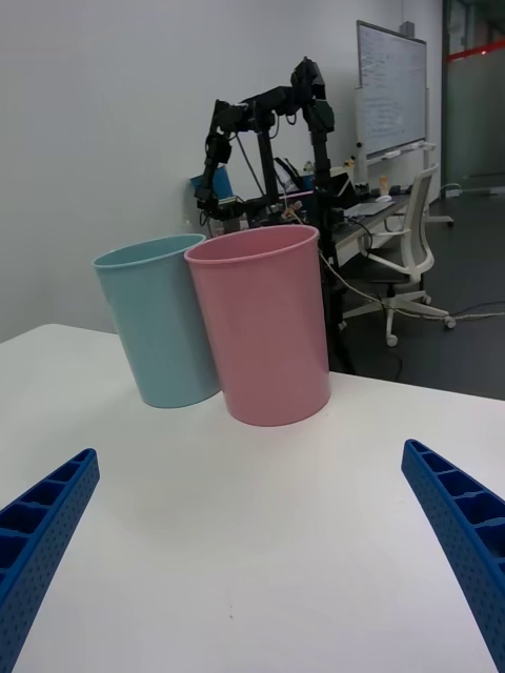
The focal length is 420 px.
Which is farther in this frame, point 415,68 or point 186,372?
point 415,68

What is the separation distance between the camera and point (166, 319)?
54.9 cm

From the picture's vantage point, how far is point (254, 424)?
535 mm

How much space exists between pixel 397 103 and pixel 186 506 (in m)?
4.114

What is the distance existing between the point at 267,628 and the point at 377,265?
227.5 cm

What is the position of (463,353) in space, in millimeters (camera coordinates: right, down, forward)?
(1119, 74, 2135)

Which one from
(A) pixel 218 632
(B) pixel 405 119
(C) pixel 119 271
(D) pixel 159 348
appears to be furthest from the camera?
(B) pixel 405 119

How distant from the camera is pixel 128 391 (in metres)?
0.679

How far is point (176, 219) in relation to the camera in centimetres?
209.7

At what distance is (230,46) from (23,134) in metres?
1.374

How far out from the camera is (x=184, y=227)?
7.054 feet

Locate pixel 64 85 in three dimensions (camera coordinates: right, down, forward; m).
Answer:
(-0.705, -0.978, 1.569)

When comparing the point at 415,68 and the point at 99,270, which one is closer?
the point at 99,270

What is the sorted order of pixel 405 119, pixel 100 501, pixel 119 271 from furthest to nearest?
pixel 405 119
pixel 119 271
pixel 100 501

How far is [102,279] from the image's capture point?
546mm

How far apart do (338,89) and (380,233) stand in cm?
176.8

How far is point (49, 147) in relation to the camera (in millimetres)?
1552

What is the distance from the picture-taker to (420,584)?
31.3 cm

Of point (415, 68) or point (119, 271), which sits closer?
point (119, 271)

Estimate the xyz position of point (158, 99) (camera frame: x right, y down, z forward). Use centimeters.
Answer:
(-42.1, -112.9, 192.1)

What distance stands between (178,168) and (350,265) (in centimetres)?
111.8

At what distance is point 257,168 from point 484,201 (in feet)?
14.303

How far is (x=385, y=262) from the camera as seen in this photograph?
226.8cm
